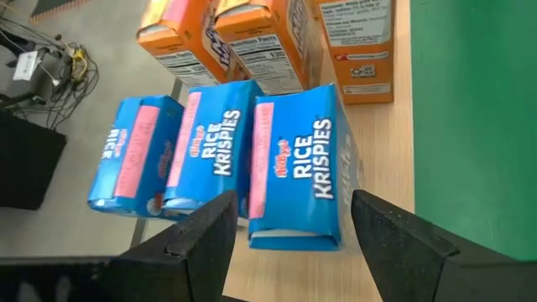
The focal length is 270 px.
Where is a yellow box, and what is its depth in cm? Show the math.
Location: (357, 20)
Edge pixels: (329, 52), (393, 52)
Size in the image = 393 − 329 = 64 px
True size ≈ 4.0 cm
Depth = focal length × true size ÷ size in the image = 270 × 4.0 ÷ 64 = 16.9 cm
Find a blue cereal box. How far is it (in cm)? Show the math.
Location: (129, 183)
Edge pixels: (133, 214), (138, 97)
Size in the image = √((138 − 133)² + (214 − 97)²) = 117 px
True size ≈ 6.7 cm
Depth = focal length × true size ÷ size in the image = 270 × 6.7 ÷ 117 = 15.5 cm
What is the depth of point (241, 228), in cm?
24.1
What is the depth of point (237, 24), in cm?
16.5
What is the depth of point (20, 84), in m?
2.47
